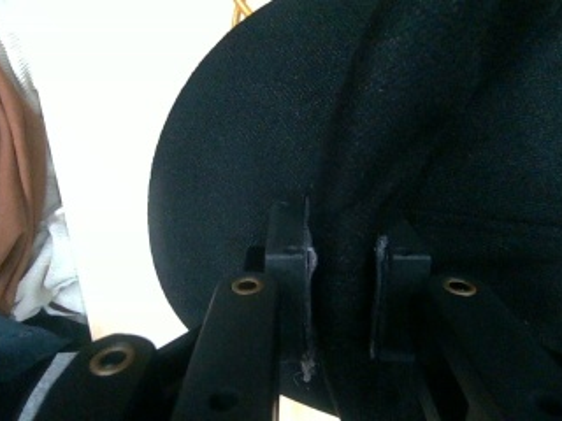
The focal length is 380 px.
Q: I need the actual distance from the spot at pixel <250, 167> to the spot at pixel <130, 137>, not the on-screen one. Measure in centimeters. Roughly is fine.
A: 26 centimeters
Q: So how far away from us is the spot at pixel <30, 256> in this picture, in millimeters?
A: 403 millimeters
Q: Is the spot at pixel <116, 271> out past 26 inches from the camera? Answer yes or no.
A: No
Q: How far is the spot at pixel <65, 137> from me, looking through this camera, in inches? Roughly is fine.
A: 14 inches
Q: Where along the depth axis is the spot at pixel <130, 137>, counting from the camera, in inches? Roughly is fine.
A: 14 inches
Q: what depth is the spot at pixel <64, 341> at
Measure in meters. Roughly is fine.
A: 0.49 meters
